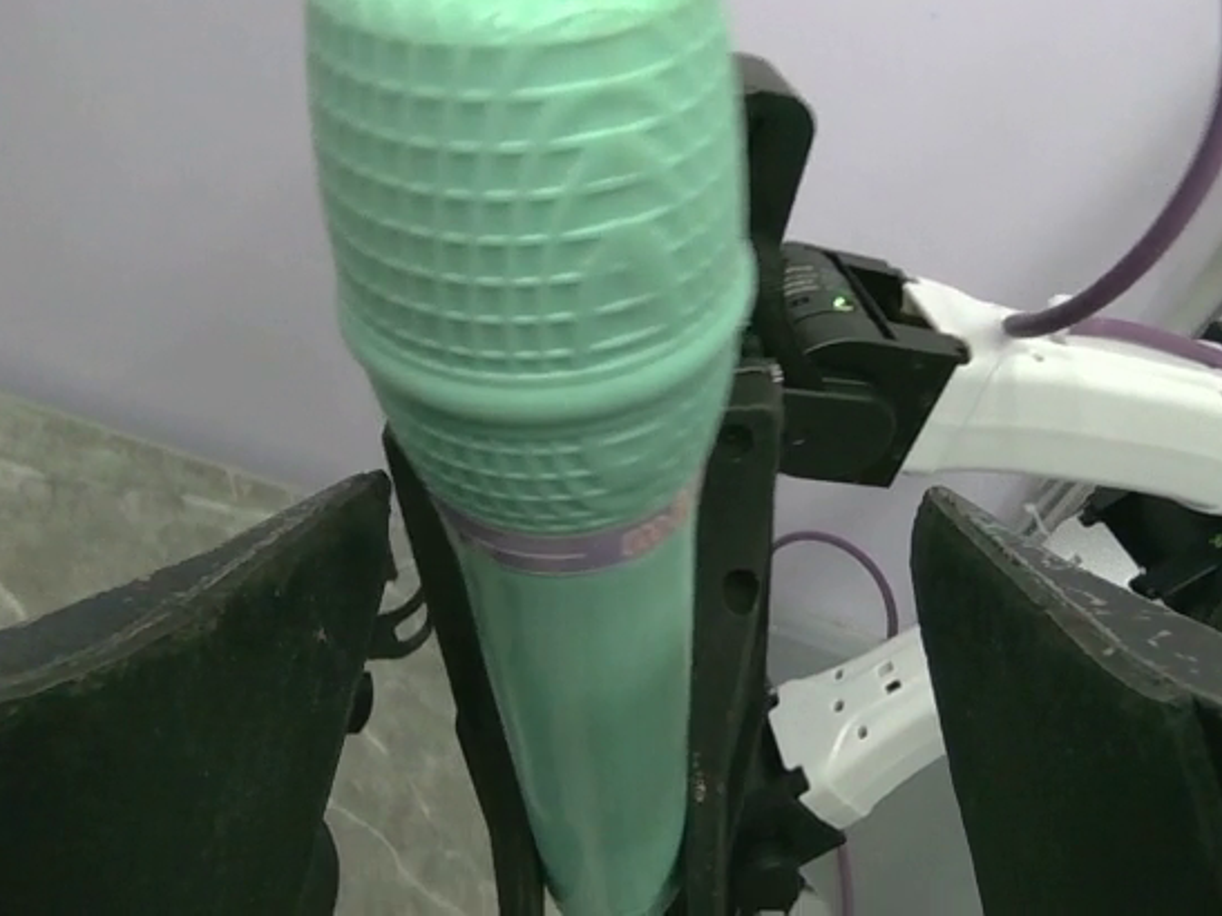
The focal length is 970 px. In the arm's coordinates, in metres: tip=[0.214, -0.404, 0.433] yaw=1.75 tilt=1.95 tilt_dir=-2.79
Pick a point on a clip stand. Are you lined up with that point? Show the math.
Clip stand: at (720, 870)
Spot straight below the gripper: (517, 755)
Offset right in the picture ≈ 0.051 m
Offset up in the picture ≈ 0.005 m, ignoring height (the point only appears below the landing spot because of the viewpoint)
Picture right, in the arm's axes = (cos(yaw), sin(yaw)) = (cos(1.75), sin(1.75)) = (-0.178, 0.984)
Picture up, in the arm's axes = (-sin(yaw), cos(yaw)) = (-0.984, -0.178)
Move = offset right * picture right + offset up * picture up = 0.051 * (-0.178, 0.984) + 0.005 * (-0.984, -0.178) = (-0.014, 0.049) m
Goal = tip + move = (0.214, -0.404) + (-0.014, 0.049) = (0.200, -0.355) m
Length of the move = sqrt((-0.014)^2 + 0.049^2) = 0.051 m
Lined up (within 0.02 m)? 0.051 >= 0.02, so no
